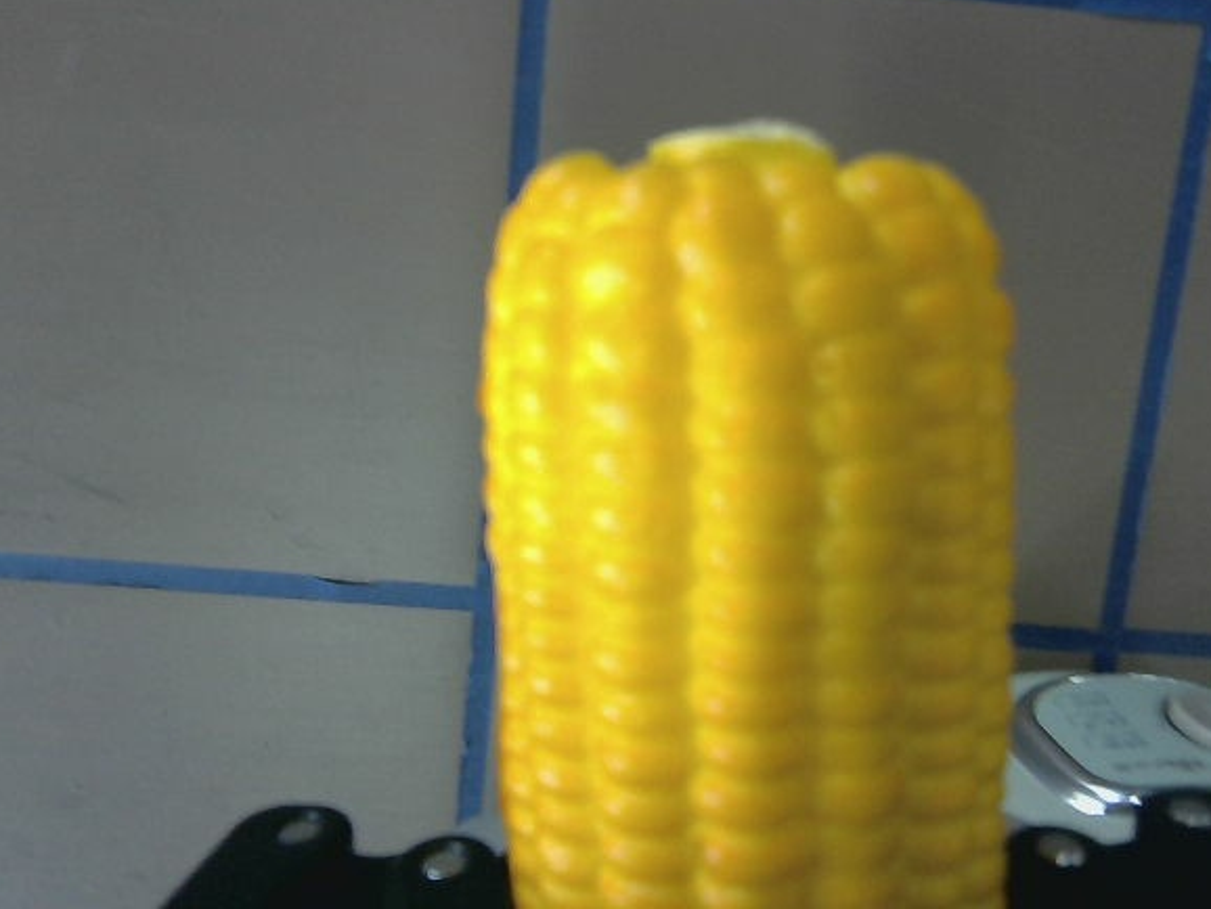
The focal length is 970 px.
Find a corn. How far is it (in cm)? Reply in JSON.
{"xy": [746, 396], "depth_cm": 8.2}
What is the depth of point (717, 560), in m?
0.08
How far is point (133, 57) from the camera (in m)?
0.33
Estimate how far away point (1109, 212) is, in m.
0.34
